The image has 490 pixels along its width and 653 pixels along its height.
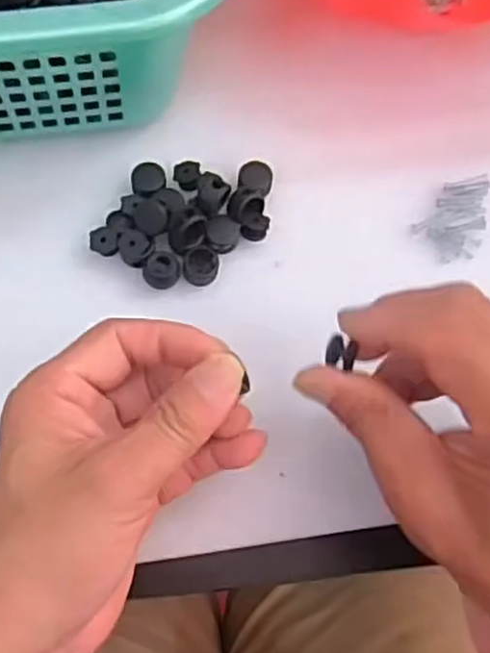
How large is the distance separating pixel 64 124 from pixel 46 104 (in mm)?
20

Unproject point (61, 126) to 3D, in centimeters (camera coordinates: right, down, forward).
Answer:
(-9.0, -9.7, 36.5)

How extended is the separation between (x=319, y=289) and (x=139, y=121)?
12.2cm

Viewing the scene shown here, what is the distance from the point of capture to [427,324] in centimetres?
25.5

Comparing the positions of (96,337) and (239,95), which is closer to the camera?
(96,337)

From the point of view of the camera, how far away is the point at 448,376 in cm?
24.6

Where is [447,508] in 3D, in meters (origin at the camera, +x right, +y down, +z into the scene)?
(0.070, 0.064, 0.258)

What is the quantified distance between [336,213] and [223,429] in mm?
145

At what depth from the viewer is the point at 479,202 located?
38.3 centimetres

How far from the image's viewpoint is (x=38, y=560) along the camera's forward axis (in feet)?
0.73

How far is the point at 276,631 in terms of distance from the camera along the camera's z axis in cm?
48.7

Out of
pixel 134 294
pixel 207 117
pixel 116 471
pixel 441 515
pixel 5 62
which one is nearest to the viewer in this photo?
pixel 116 471

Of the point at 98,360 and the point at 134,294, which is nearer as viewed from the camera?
the point at 98,360

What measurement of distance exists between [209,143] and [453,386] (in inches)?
8.18

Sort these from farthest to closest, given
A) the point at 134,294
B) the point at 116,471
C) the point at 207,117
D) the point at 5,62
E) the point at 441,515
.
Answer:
1. the point at 207,117
2. the point at 134,294
3. the point at 5,62
4. the point at 441,515
5. the point at 116,471

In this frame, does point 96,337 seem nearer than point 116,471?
No

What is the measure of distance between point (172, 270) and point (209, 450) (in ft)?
0.31

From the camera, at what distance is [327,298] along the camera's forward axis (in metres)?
0.36

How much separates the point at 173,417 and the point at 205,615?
0.33 metres

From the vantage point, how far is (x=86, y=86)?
0.34 metres

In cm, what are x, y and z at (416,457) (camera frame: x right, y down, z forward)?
(6.1, 4.7, 26.5)

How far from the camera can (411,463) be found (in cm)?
26.5

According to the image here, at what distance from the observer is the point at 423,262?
0.37 metres
